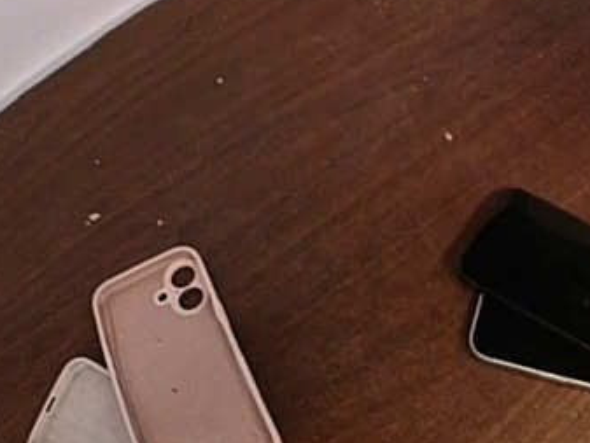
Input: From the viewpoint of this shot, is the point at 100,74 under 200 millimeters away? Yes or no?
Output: no
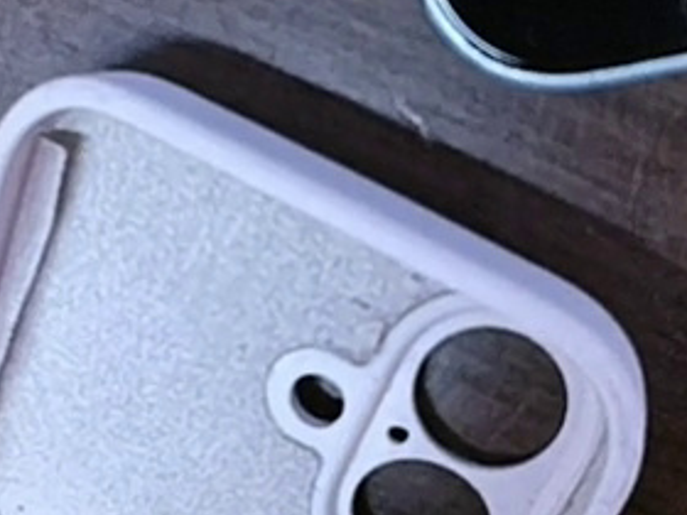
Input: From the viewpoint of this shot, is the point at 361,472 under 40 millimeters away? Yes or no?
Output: no
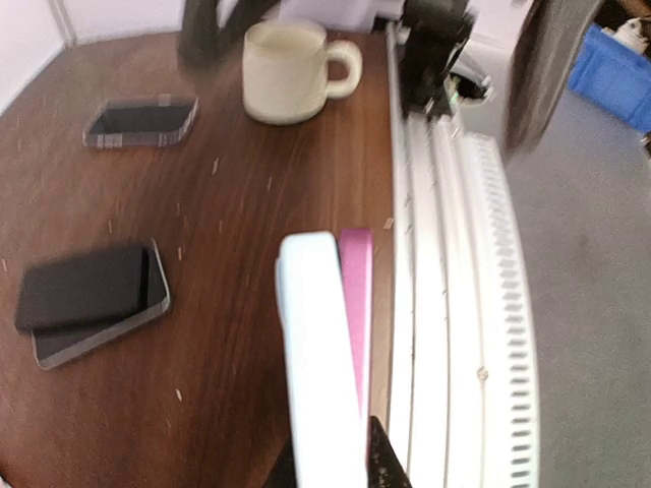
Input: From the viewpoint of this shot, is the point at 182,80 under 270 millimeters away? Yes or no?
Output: no
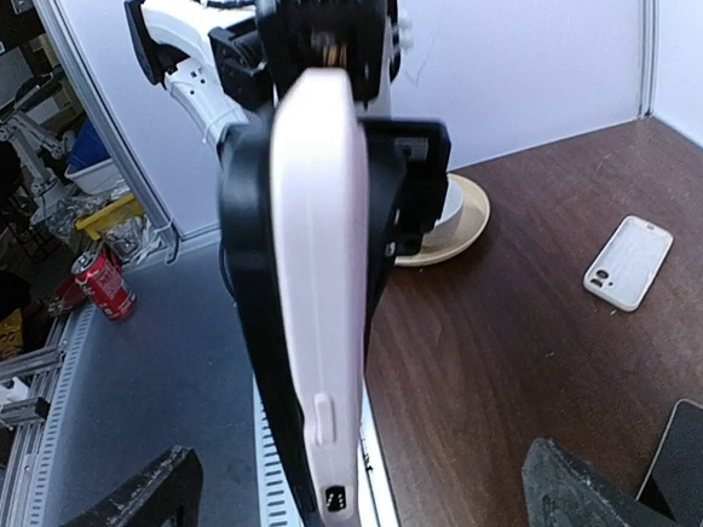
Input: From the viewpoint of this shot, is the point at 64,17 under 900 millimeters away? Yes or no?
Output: yes
